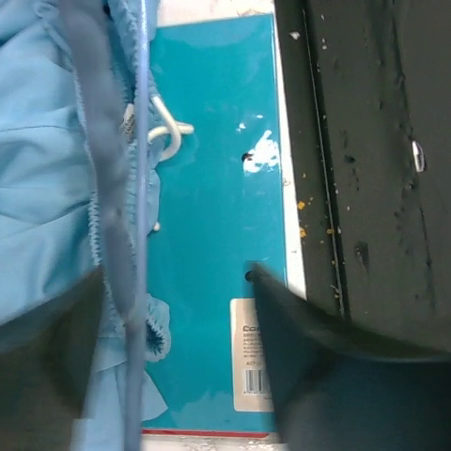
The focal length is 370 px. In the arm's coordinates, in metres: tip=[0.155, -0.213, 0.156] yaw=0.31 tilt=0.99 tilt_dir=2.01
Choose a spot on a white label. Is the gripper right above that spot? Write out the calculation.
White label: at (250, 378)
Spot straight below the gripper: (213, 267)
Error right in the image: about 0.024 m
Error up in the image: about -0.079 m
Image right, in the arm's axes = (cos(yaw), sin(yaw)) = (cos(0.31), sin(0.31)) = (0.952, 0.305)
Image up, in the arm's axes = (-sin(yaw), cos(yaw)) = (-0.305, 0.952)
Move = error right * image right + error up * image up = 0.024 * (0.952, 0.305) + (-0.079) * (-0.305, 0.952) = (0.047, -0.068) m
Goal = tip + move = (0.155, -0.213) + (0.047, -0.068) = (0.202, -0.281) m
Distance to move = sqrt(0.047^2 + (-0.068)^2) = 0.083 m
Lined up (within 0.02 m)? 0.083 >= 0.02, so no
